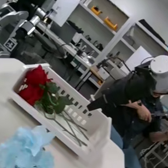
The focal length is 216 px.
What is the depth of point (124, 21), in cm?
539.6
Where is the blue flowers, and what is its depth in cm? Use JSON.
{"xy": [24, 157], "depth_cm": 39.2}
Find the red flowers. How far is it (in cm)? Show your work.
Location: (35, 86)
Endpoints: (25, 101), (42, 69)
Span in pixels = sqrt((42 - 25)^2 + (101 - 69)^2) = 36 px
True span: about 12.2 cm
Distance = focal length * true span / span in pixels = 216 * 12.2 / 36 = 73.2 cm
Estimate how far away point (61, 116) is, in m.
0.875
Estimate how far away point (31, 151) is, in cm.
39.5
